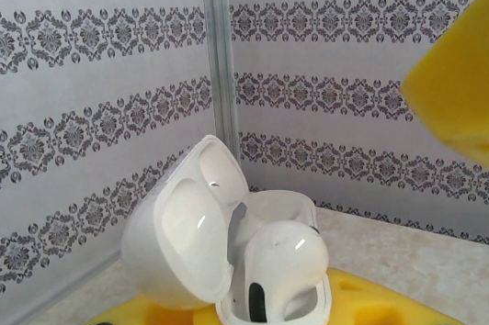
Width-wise, the white earbud at pixel x=285, y=257 comes in at 15 millimeters.
The white earbud at pixel x=285, y=257 lies at a distance from the charging case at pixel x=187, y=234 of about 18 millimeters.
In this image, the depth of the white earbud at pixel x=285, y=257 is roughly 64 millimeters.
The charging case at pixel x=187, y=234 is at a depth of 66 millimeters.
